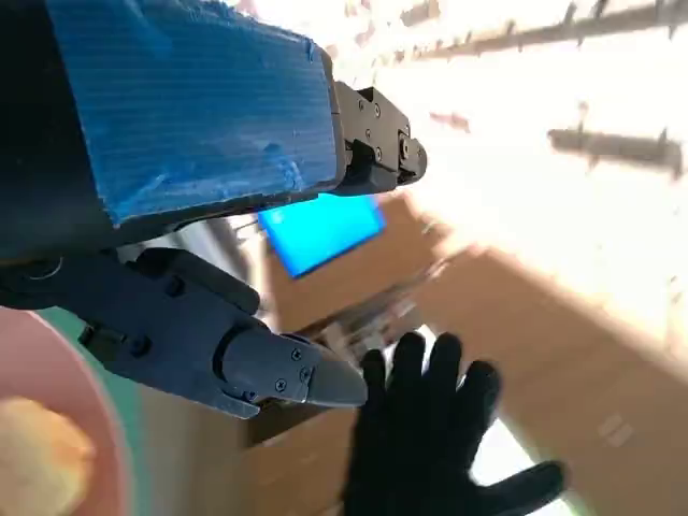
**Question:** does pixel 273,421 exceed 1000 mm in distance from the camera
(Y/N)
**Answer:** Y

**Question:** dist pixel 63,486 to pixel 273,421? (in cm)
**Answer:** About 280.9 cm, straight-line.

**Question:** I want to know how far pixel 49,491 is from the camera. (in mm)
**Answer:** Estimated at 258 mm.

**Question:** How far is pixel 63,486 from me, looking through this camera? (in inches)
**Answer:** It's 10.4 in away.

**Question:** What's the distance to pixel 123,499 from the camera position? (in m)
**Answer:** I'd say 0.275 m.

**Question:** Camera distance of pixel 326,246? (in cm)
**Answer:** Pixel 326,246 sits about 143.6 cm away.

